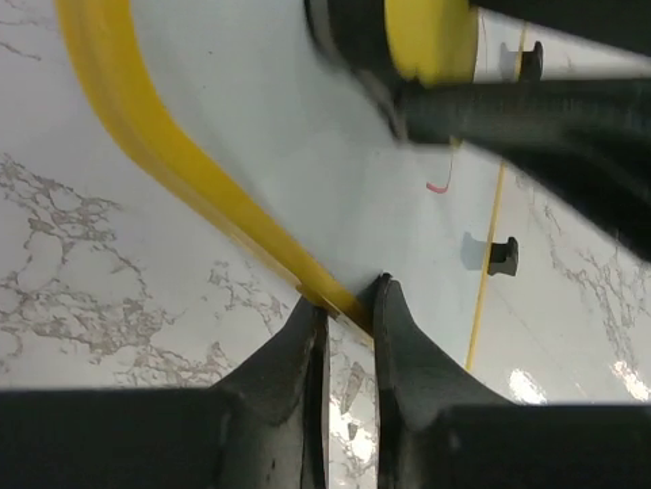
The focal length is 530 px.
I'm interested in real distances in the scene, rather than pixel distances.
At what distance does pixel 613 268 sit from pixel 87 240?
0.371 metres

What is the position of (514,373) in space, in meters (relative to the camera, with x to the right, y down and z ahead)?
(0.121, 0.082, 0.333)

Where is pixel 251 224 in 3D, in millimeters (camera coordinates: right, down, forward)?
(-12, -3, 85)

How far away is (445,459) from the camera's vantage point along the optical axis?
0.043 metres

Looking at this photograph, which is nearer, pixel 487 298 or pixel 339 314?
pixel 339 314

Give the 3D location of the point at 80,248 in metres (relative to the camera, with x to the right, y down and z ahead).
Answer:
(-0.102, 0.002, 0.227)

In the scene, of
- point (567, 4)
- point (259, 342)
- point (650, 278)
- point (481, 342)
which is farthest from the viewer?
point (650, 278)

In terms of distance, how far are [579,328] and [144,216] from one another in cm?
30.2

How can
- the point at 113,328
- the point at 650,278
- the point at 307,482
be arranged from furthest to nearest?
the point at 650,278
the point at 113,328
the point at 307,482

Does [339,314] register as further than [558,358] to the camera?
No

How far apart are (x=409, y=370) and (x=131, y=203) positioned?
0.184 m

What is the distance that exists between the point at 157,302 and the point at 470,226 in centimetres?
15.0

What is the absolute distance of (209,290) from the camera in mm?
250

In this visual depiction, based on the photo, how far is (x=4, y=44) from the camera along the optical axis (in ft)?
0.740

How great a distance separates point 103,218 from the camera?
0.765 feet

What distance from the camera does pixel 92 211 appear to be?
23.2cm

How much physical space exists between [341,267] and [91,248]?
0.148m

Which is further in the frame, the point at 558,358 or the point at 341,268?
the point at 558,358

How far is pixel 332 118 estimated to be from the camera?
0.370 feet

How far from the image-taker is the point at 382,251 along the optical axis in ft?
0.482

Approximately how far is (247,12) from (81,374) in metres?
0.182

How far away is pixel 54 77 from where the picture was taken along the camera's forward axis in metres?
0.233

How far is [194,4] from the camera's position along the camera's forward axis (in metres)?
0.076
